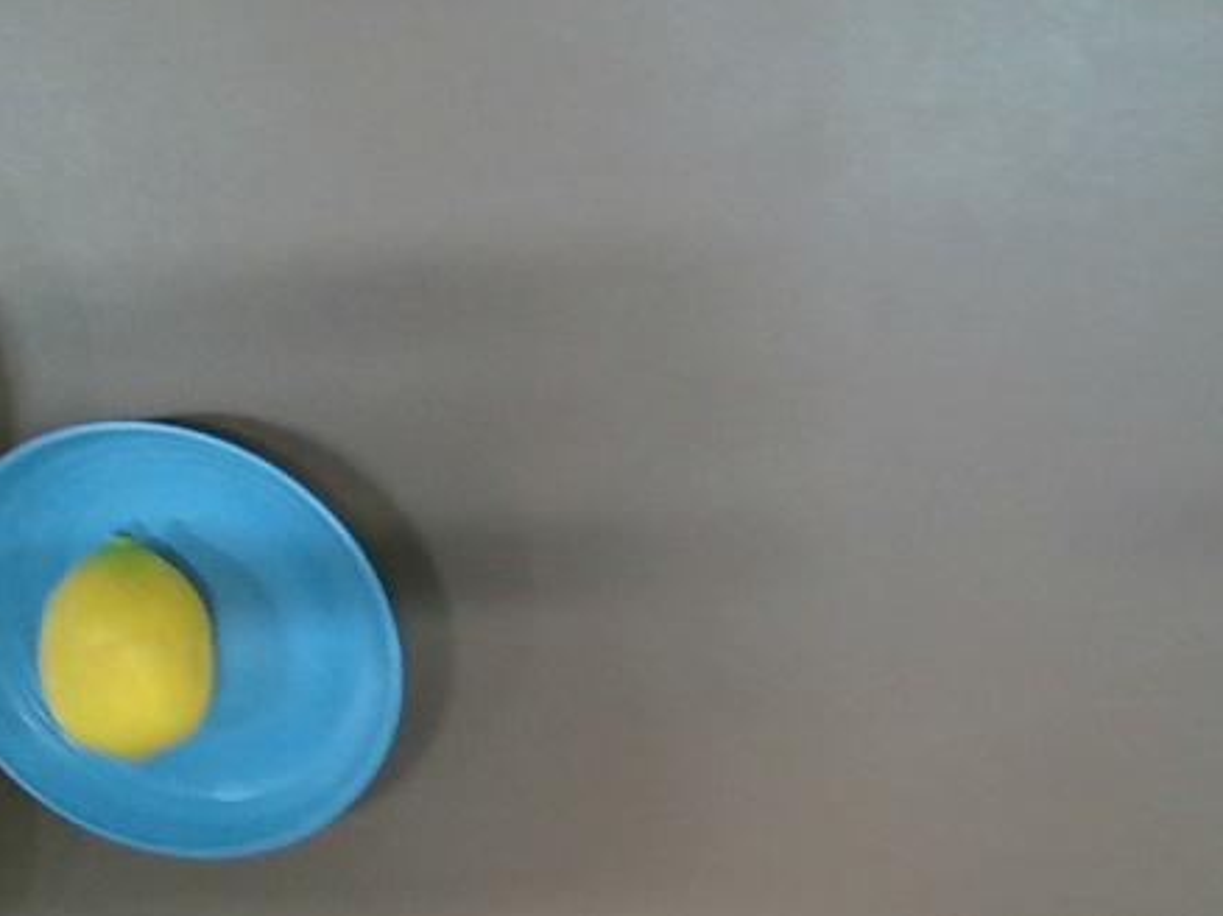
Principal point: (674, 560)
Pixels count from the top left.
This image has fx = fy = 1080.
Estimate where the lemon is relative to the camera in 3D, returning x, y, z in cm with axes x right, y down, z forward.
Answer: [-21.0, 3.4, 41.1]
